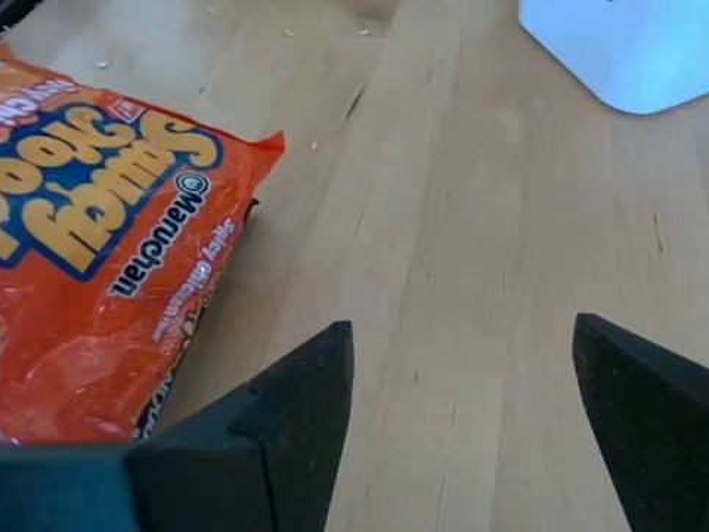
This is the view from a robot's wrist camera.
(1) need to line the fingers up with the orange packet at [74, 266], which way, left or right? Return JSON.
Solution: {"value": "left"}
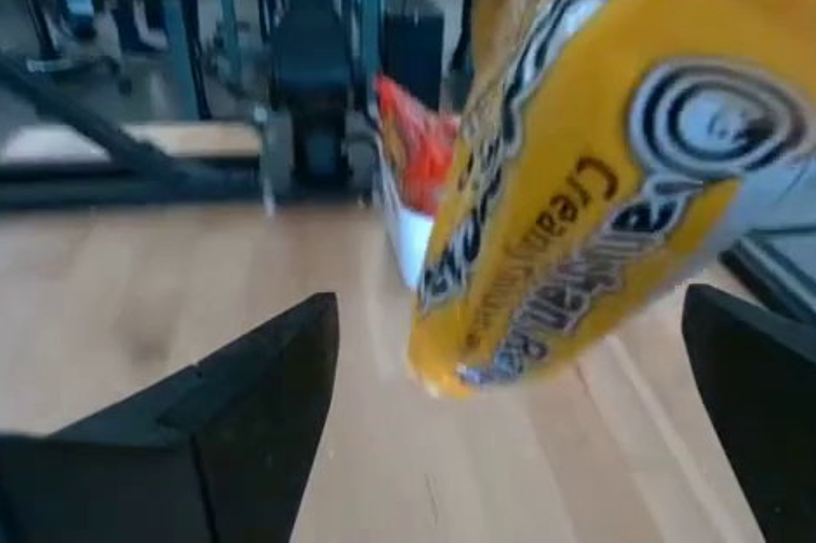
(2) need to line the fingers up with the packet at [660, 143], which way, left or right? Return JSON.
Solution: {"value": "right"}
